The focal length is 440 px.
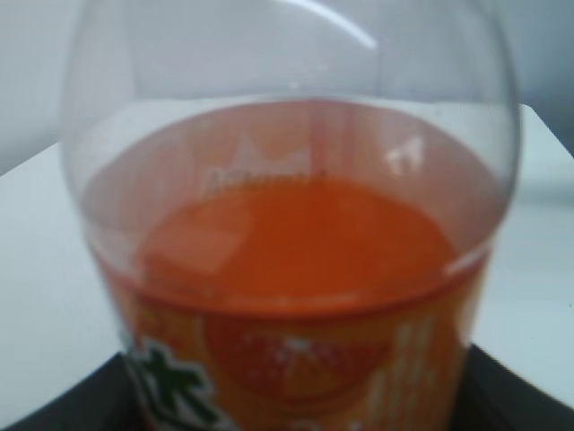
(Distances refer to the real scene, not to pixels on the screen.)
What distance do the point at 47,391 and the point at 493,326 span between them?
22.7cm

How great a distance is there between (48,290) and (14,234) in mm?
84

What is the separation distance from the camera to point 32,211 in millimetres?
359

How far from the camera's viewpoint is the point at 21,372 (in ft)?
0.72

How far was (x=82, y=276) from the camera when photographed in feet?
0.93

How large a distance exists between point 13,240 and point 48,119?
264mm

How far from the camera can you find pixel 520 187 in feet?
1.22

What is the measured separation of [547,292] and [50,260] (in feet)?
1.03

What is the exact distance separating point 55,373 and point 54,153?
12.00 inches

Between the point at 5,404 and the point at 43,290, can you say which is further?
the point at 43,290

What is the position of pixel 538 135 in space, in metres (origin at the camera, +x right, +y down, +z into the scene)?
(0.262, -0.068, 0.464)

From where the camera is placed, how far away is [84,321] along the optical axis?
249 mm

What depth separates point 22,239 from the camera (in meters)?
0.33

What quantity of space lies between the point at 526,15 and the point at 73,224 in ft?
1.73

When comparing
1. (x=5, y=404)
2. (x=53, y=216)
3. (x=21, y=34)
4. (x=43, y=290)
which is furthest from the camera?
(x=21, y=34)

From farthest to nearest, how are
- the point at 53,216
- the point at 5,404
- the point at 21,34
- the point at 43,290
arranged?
the point at 21,34
the point at 53,216
the point at 43,290
the point at 5,404

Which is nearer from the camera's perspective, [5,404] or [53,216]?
[5,404]

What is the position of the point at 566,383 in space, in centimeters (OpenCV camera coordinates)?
(13.0, 8.5, 20.7)

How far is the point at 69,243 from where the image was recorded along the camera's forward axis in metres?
0.32

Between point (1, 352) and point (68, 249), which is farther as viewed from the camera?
point (68, 249)

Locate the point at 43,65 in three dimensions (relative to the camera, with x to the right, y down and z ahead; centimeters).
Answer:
(-28.3, -15.7, 51.8)

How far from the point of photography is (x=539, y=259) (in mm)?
288

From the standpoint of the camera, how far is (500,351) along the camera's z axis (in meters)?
0.23
